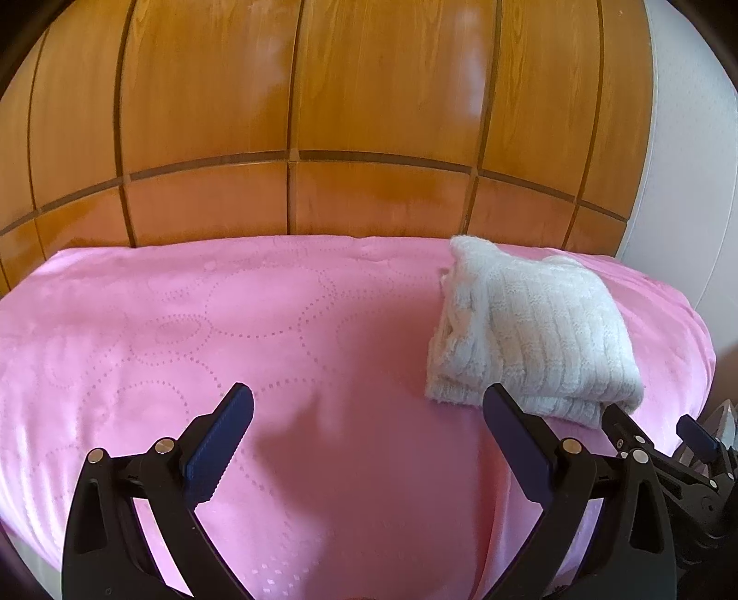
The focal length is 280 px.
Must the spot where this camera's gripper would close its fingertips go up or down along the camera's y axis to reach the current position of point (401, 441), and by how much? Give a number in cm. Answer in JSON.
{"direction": "down", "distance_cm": 6.1}

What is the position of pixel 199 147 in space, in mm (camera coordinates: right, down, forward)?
(-319, -307, 410)

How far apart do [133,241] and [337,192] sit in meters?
0.478

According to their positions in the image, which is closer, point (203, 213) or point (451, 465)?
point (451, 465)

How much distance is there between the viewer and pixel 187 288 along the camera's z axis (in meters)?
0.334

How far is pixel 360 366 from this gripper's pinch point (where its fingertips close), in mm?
118

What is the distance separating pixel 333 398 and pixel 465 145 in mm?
542

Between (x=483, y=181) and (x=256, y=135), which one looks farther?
(x=483, y=181)

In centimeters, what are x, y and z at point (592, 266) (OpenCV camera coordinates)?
(63.6, -12.1, 61.9)

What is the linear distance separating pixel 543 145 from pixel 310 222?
575 mm

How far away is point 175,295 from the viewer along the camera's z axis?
1.047ft

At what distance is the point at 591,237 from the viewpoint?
715 millimetres

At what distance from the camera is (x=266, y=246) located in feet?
1.562

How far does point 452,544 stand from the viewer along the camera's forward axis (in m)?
0.130

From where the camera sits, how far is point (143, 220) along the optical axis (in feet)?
1.493

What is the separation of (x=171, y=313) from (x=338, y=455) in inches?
10.28

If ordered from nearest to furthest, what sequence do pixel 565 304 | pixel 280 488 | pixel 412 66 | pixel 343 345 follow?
pixel 280 488 → pixel 565 304 → pixel 343 345 → pixel 412 66

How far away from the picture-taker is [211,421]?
7.9 cm

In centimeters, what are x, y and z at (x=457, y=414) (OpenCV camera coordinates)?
(7.2, 8.4, 21.1)

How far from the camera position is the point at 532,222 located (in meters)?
0.643

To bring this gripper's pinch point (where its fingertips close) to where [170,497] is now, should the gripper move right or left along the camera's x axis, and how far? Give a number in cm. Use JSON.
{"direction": "left", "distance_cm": 4.7}

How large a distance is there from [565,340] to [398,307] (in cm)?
19.4

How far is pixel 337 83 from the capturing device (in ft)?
1.266

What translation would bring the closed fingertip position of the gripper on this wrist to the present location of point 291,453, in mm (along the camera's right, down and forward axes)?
(-52, 64, 43)

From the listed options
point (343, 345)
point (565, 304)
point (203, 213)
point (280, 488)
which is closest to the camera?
point (280, 488)

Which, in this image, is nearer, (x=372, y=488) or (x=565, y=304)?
(x=372, y=488)

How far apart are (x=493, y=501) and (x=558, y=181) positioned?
748mm
